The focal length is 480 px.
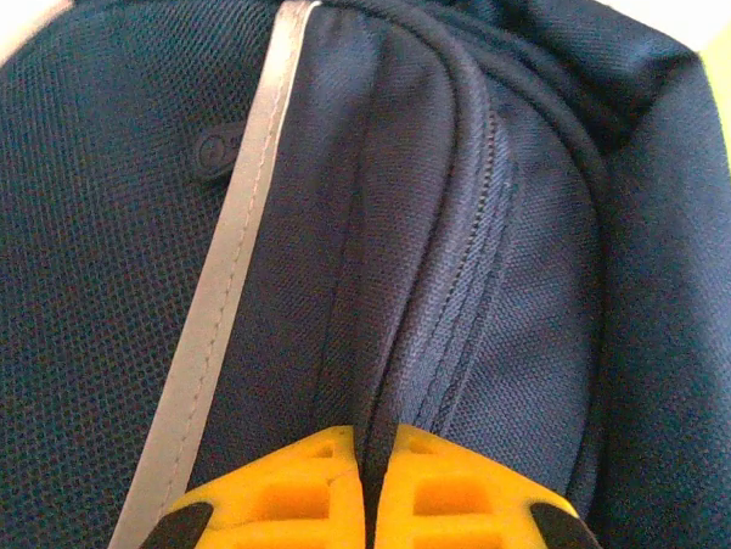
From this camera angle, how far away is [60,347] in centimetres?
10.9

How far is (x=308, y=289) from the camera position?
0.338ft

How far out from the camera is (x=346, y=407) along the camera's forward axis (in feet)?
0.312

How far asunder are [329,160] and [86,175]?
0.211 ft

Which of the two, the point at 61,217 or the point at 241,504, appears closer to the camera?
the point at 241,504

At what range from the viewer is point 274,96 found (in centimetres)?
11.3

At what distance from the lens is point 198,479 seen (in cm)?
10.0

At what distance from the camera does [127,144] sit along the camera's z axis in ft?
0.398

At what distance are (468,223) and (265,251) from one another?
0.045 metres

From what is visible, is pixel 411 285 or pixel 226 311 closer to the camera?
pixel 411 285

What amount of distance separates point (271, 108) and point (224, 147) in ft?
0.047

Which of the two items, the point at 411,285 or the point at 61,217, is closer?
the point at 411,285

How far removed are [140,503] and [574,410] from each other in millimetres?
99

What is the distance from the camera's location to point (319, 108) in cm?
10.9

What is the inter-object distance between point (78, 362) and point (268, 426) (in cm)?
4.8

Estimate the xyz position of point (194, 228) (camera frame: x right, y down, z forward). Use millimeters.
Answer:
(-40, -11, 111)

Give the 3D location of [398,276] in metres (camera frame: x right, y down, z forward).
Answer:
(0.006, 0.000, 0.082)

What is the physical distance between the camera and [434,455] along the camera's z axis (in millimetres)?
78

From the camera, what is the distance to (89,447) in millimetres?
102

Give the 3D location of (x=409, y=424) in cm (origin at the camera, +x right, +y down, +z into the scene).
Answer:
(0.8, 2.7, 8.5)

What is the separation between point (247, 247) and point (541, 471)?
0.083m
